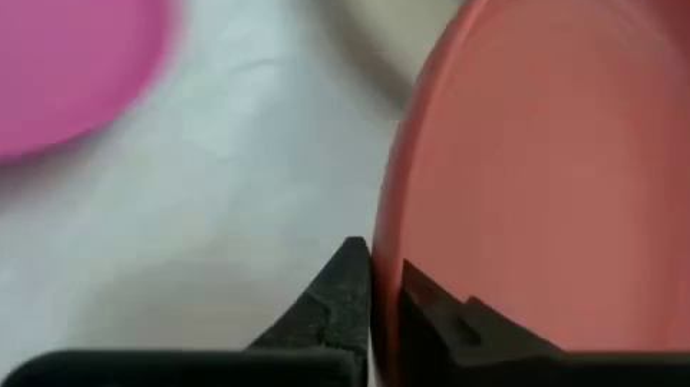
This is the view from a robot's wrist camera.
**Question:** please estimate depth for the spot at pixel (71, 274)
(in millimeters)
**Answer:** Estimated at 156 millimeters.

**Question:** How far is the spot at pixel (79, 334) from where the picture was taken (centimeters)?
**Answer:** The camera is 15.1 centimeters from the spot at pixel (79, 334).

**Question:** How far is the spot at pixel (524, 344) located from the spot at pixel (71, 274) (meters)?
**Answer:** Approximately 0.151 meters.

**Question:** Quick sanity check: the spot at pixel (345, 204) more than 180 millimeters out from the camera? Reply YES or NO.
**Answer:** YES

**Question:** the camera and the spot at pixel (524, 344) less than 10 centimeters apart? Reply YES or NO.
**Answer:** YES

